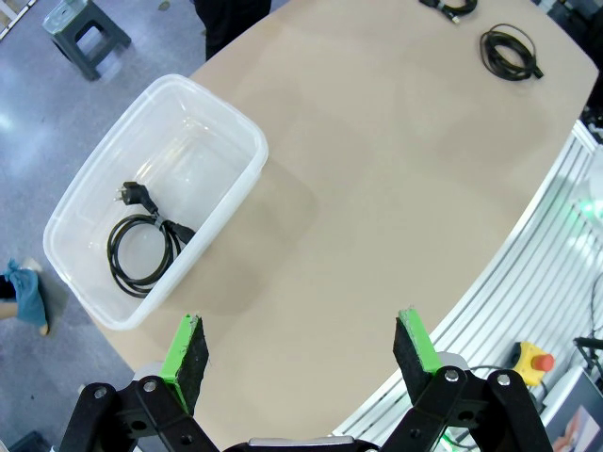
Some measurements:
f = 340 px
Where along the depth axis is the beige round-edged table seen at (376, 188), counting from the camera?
523 millimetres

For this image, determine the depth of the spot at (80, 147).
1532 millimetres

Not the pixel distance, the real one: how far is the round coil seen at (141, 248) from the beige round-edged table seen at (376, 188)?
384 millimetres

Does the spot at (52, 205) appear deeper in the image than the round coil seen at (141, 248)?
yes

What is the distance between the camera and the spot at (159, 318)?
504 millimetres

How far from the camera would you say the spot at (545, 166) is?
524 millimetres

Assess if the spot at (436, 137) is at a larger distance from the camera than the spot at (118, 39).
no

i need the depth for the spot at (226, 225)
522 millimetres

